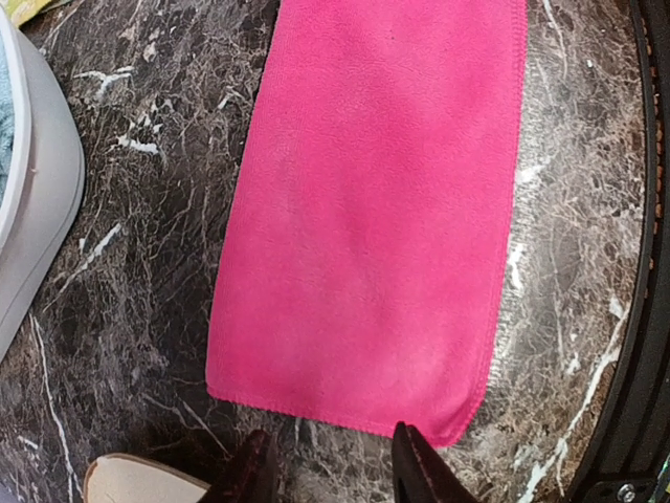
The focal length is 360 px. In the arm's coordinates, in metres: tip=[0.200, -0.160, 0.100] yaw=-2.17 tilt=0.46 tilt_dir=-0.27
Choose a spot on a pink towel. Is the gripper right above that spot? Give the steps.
Pink towel: pixel (354, 316)
Spot straight below the gripper: (359, 360)
Offset right in the picture: about -0.002 m
Offset up in the picture: about 0.023 m
Picture right, in the arm's axes = (cos(yaw), sin(yaw)) = (cos(-2.17), sin(-2.17)) = (-0.564, -0.826)
Picture up, in the arm's axes = (-sin(yaw), cos(yaw)) = (0.826, -0.564)
Move = offset right * picture right + offset up * picture up = -0.002 * (-0.564, -0.826) + 0.023 * (0.826, -0.564) = (0.020, -0.011) m
Goal = tip + move = (0.200, -0.160) + (0.020, -0.011) = (0.220, -0.171) m
Distance to move = sqrt(0.020^2 + (-0.011)^2) = 0.023 m
Lined up (within 0.02 m)? 0.023 >= 0.02, so no
